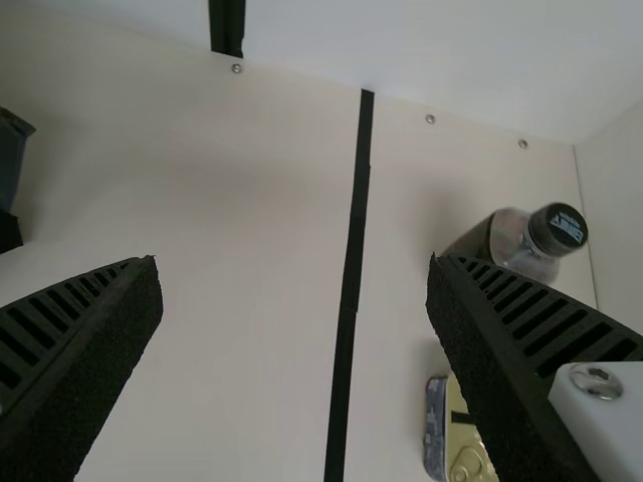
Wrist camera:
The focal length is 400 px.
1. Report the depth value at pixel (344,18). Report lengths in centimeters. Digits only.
42.5
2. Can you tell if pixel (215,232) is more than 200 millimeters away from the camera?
yes
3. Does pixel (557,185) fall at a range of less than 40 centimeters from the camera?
no
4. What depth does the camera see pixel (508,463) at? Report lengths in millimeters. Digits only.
68
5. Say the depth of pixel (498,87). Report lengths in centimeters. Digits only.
48.7
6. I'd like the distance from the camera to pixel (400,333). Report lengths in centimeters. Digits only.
40.8
